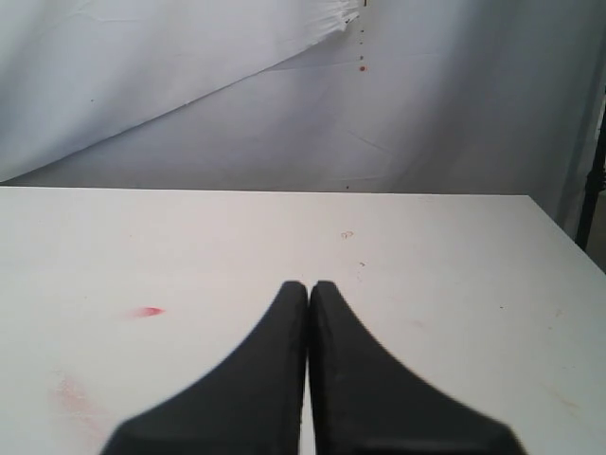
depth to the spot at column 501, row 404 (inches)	14.0
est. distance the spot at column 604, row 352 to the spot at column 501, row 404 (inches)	4.9
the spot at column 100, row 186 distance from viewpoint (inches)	40.3
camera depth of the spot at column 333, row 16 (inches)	33.4
